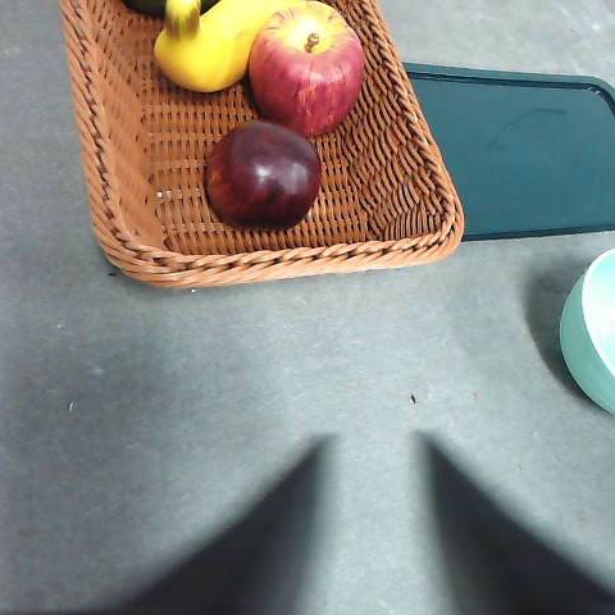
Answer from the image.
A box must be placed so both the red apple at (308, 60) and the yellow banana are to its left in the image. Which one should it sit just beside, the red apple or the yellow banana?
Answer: the red apple
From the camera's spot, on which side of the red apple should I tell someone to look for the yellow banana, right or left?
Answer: left
